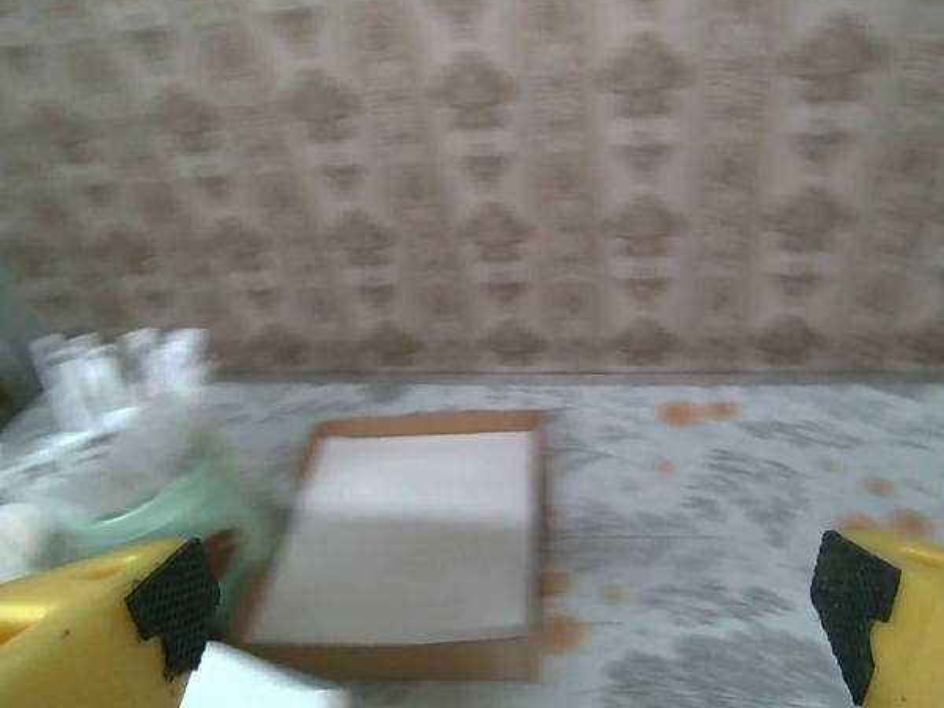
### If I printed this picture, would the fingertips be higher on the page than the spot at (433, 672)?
Yes.

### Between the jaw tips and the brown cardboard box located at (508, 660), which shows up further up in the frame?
The jaw tips are further up in the frame.

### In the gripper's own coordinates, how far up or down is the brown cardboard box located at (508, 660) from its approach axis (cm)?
Shift 29.4 cm down.

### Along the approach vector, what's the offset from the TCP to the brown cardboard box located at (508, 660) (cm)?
Still 20.2 cm.

